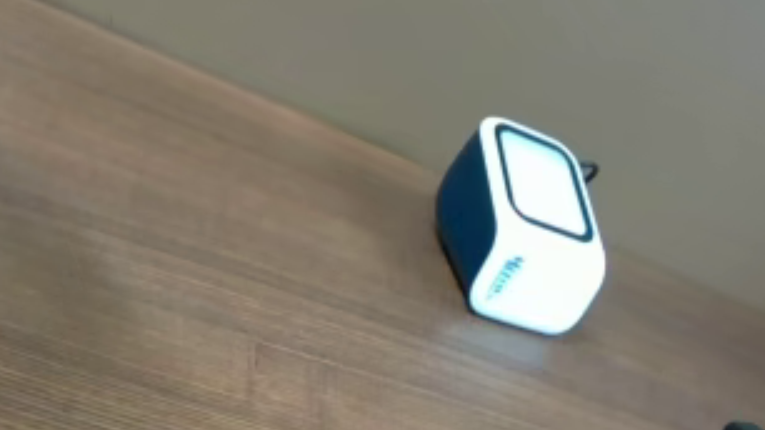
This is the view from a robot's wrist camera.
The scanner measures 4.1 inches across.
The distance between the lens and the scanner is 19.5 inches.
